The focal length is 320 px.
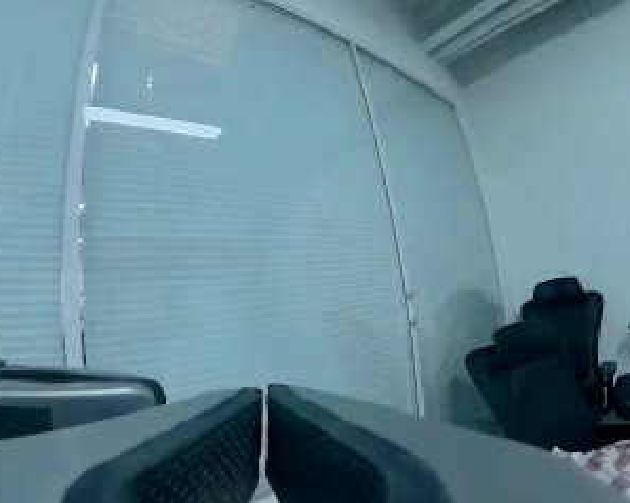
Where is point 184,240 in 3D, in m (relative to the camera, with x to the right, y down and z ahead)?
(-0.318, -0.024, 0.732)

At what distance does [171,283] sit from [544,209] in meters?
2.298

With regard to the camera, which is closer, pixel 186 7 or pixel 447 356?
pixel 186 7

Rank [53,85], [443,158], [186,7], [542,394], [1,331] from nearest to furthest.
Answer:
[1,331] < [53,85] < [186,7] < [542,394] < [443,158]

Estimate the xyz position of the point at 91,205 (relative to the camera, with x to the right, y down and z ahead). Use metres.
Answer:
(-0.494, -0.098, 0.595)

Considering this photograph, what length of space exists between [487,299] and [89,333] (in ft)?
6.555

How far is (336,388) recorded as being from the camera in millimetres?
959

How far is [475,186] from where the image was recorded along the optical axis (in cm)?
205.9

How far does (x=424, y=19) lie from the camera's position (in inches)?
84.14

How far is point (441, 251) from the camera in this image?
154.0cm

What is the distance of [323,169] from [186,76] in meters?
0.547

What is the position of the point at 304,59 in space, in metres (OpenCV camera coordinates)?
(-0.028, -0.776, 1.157)

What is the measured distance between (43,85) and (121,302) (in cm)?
56.7

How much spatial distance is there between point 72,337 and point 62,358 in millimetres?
52

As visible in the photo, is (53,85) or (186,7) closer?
(53,85)

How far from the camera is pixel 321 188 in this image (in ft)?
3.508

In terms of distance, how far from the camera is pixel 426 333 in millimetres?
1325

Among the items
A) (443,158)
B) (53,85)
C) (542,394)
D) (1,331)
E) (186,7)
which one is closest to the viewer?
(1,331)

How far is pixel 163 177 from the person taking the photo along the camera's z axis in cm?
71.6

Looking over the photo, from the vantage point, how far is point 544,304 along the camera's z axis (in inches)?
75.82

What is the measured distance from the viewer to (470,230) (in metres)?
1.847

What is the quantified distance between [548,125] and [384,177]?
5.006ft

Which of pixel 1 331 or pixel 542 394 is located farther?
pixel 542 394
